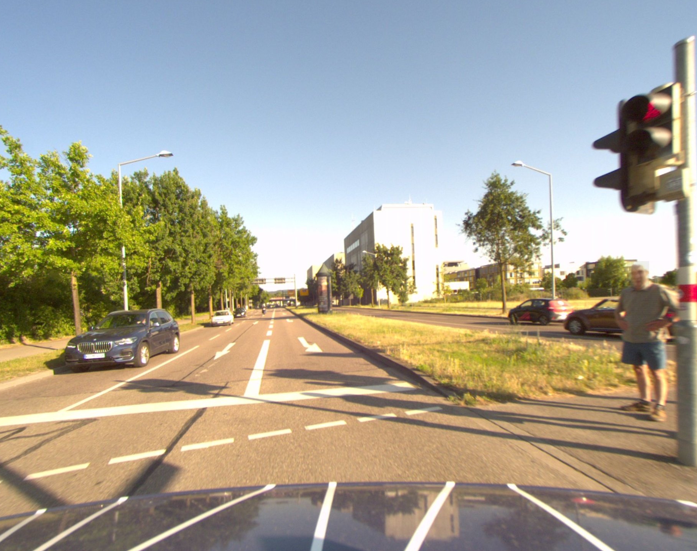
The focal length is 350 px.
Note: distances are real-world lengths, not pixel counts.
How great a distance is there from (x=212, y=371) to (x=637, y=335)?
8794mm

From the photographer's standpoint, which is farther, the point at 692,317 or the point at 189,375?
the point at 189,375

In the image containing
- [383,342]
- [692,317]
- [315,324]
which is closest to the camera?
[692,317]

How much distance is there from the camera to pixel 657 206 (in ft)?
10.8

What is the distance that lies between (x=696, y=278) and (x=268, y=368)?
8.27m

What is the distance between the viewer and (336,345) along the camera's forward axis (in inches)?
485

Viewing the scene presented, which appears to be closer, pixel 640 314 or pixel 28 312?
pixel 640 314

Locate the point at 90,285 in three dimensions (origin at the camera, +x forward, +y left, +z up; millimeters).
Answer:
(24042, 18450, -768)

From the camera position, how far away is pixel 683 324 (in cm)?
304

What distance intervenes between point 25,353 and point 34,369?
6.01 metres

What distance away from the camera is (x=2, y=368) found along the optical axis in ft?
34.0

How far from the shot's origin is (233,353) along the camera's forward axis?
1256cm

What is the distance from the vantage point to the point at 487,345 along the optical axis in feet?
31.0

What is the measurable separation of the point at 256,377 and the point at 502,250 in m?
24.7

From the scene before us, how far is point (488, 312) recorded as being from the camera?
2892 centimetres

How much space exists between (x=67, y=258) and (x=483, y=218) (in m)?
25.6

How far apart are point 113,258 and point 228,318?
14449 millimetres

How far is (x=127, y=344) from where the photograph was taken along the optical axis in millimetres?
9580

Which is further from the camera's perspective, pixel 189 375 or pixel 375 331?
pixel 375 331

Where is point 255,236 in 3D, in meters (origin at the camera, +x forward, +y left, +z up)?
(42.51, 11.49, 4.64)

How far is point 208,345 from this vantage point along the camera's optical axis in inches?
623

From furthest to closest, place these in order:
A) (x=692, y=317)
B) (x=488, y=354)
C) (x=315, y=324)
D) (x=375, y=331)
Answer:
(x=315, y=324) > (x=375, y=331) > (x=488, y=354) > (x=692, y=317)

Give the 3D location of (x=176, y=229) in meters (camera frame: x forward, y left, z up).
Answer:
(22.15, 11.07, 2.86)
